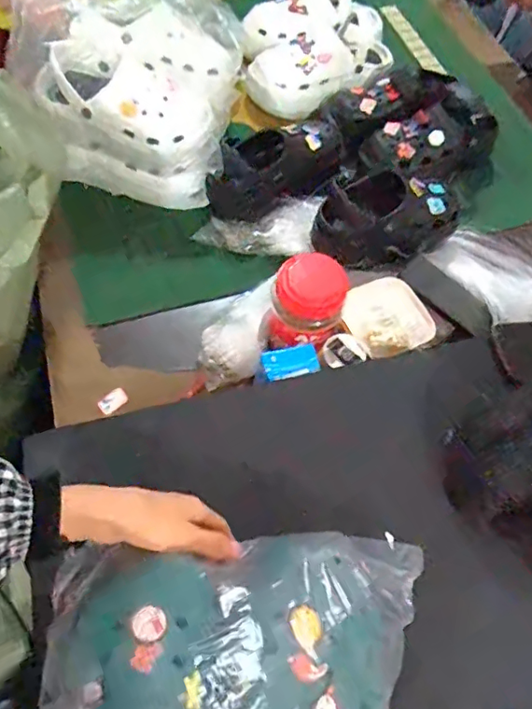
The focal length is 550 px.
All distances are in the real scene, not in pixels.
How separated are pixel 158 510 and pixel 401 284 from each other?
0.476m

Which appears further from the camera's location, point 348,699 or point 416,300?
point 416,300

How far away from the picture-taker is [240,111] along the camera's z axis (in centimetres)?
95.7

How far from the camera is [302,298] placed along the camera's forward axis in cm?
67.2

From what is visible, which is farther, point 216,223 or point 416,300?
point 216,223

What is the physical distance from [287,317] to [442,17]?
2.842ft

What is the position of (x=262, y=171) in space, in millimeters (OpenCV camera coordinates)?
(-6, -281, 846)

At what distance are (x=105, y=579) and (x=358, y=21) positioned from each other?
96.8cm

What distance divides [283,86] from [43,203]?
54.0 centimetres

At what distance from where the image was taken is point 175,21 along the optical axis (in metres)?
0.796

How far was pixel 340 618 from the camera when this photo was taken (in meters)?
0.436

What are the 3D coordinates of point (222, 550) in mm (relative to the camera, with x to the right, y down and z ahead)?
(-36, 162, 460)

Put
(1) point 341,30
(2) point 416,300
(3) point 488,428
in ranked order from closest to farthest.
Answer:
(3) point 488,428 → (2) point 416,300 → (1) point 341,30

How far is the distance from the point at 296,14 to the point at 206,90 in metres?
0.317

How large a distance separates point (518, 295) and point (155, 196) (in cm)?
56.5

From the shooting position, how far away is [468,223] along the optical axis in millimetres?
899

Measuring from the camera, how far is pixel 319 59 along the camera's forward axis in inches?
36.57

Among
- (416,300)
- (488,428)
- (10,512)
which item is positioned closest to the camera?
(10,512)

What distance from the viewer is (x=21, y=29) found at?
0.780 m

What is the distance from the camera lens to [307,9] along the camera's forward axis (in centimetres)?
97.2

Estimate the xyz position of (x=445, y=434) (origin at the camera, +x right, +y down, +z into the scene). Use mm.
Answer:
(199, 88, 629)

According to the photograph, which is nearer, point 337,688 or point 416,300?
point 337,688

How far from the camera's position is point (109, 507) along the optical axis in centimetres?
42.1
